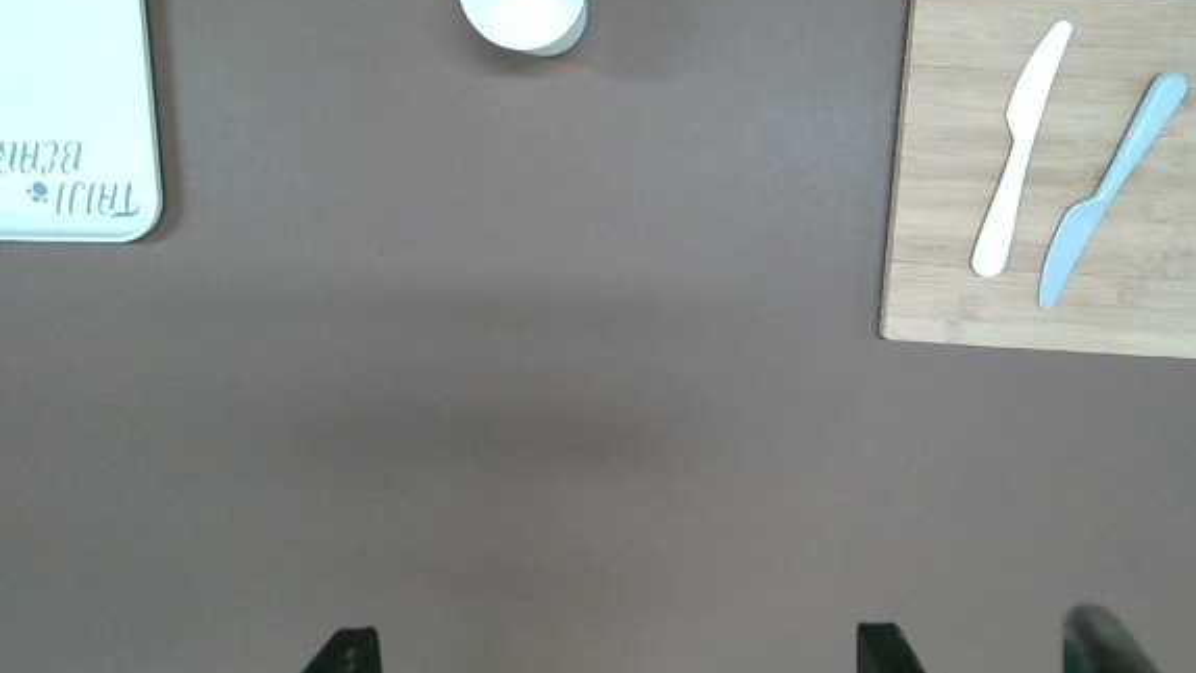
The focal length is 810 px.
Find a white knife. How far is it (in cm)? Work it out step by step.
Location: (1026, 109)
Edge pixels: (981, 273), (1052, 25)
Apparent span = sqrt((1052 - 981)**2 + (273 - 25)**2) = 258 px
Real span ~ 16.9 cm
Depth = focal length * real span / apparent span = 810 * 16.9 / 258 = 53.1 cm
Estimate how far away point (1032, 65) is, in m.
0.531
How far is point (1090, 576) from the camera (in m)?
0.604
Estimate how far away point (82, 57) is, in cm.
56.7
